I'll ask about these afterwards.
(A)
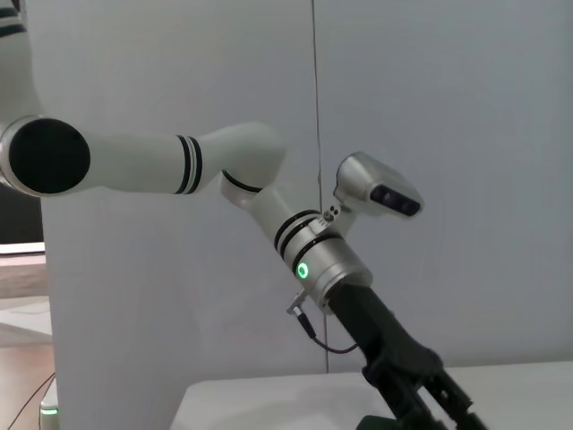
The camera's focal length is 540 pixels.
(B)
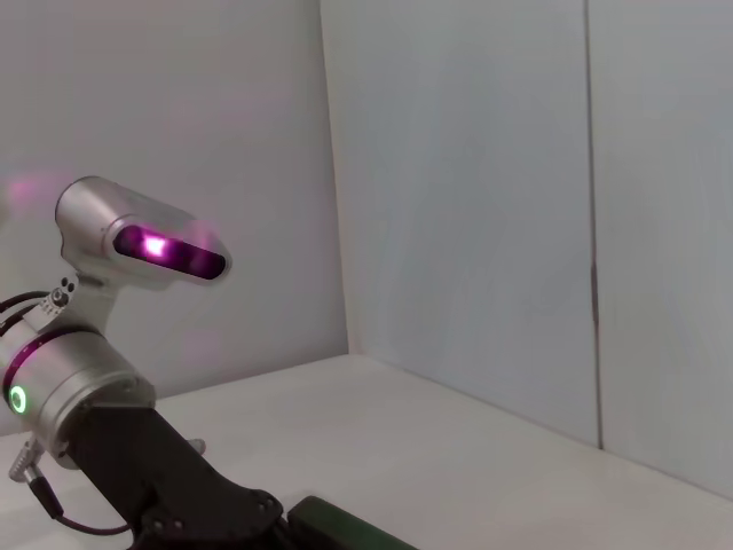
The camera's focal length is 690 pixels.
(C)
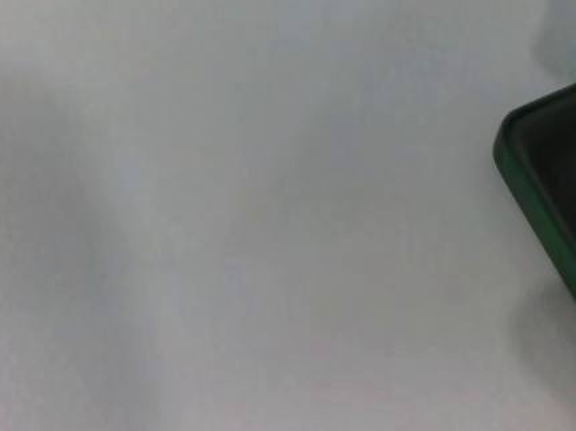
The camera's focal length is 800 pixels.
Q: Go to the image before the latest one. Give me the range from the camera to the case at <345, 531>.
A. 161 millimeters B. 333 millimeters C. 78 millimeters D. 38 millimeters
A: B.
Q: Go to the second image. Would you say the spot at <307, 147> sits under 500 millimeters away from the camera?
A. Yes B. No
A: B.
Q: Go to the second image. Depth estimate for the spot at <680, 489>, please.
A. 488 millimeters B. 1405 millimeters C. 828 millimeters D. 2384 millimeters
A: A.
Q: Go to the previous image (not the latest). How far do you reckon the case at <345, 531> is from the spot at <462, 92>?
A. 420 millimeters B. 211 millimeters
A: A.
